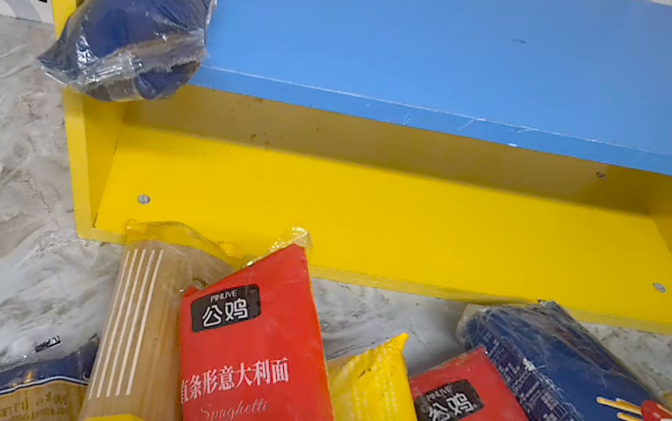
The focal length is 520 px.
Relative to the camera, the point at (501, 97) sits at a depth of 33.7 cm.
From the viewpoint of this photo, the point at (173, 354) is 26.5 cm away.
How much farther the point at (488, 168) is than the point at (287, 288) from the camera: 25.7 cm.
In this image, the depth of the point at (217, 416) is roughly 23.6 cm.
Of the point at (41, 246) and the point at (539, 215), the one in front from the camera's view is the point at (41, 246).
